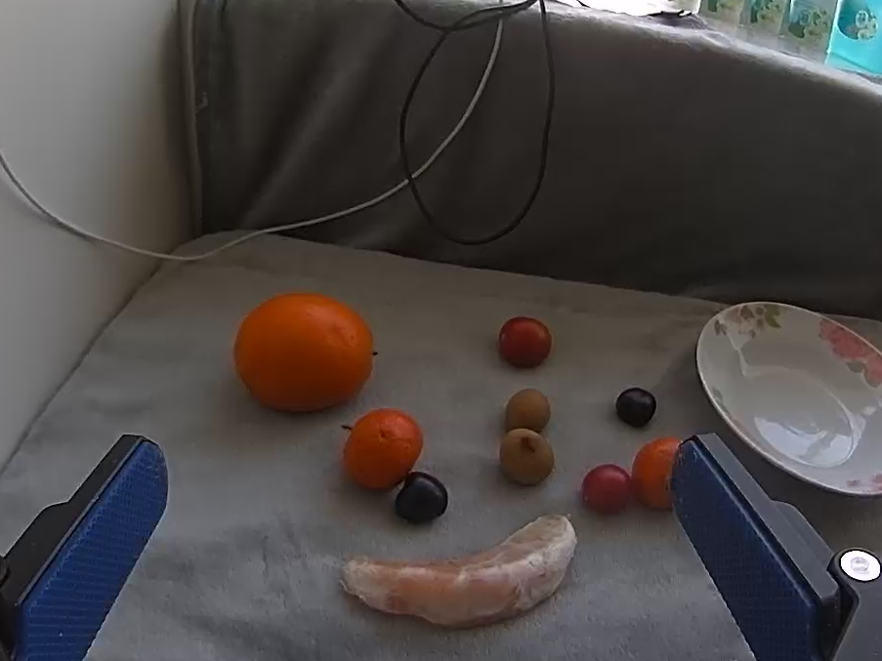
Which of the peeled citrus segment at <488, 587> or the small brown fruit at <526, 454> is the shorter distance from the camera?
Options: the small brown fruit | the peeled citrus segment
the peeled citrus segment
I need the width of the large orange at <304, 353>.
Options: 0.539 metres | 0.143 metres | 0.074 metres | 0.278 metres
0.074 metres
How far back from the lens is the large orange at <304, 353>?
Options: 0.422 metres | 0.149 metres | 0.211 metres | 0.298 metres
0.298 metres
